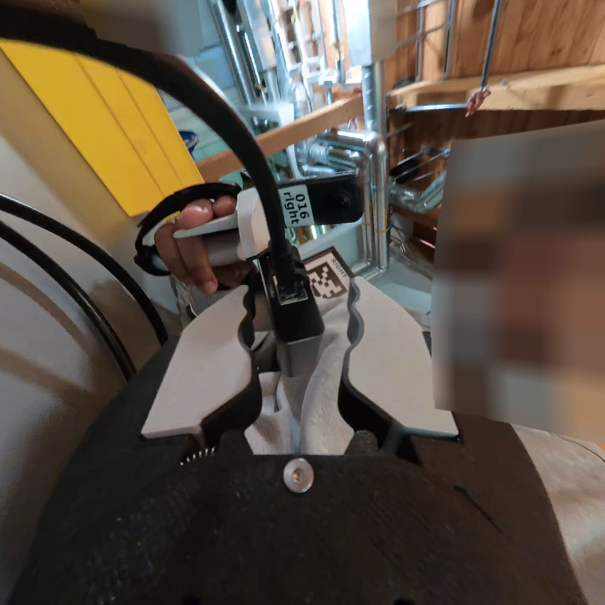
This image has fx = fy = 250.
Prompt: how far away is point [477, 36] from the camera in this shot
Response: Roughly 2.12 m.

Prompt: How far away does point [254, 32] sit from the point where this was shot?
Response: Around 3.91 m.

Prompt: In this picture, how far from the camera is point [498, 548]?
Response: Looks like 0.04 m.

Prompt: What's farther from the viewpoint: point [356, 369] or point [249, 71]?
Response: I think point [249, 71].

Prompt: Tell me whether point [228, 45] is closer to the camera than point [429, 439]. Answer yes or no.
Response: no

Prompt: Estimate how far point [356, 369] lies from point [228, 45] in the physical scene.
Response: Best guess: 6.88 m.

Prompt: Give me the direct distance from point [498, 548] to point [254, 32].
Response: The distance is about 5.76 m.

